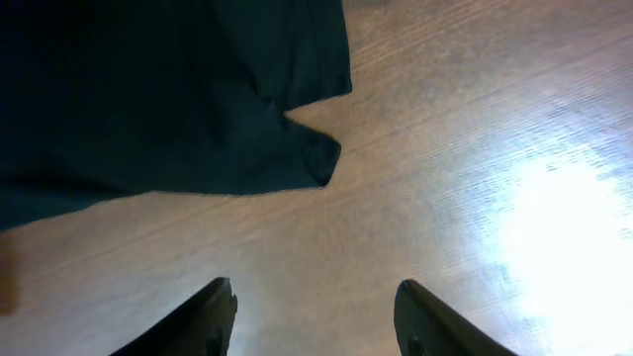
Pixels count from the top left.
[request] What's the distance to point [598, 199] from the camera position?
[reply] Roughly 20.6 centimeters.
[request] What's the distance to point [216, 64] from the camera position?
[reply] Roughly 20.3 centimeters.
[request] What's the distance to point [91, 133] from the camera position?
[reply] Roughly 22.5 centimeters.
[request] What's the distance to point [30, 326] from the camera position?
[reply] Roughly 29.5 centimeters.
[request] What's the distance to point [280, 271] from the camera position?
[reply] Roughly 24.8 centimeters.
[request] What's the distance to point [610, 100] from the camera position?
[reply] Roughly 18.9 centimeters.
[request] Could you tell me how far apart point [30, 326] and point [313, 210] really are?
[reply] Estimated: 29.3 centimeters.
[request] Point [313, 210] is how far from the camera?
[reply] That's 23.0 centimeters.
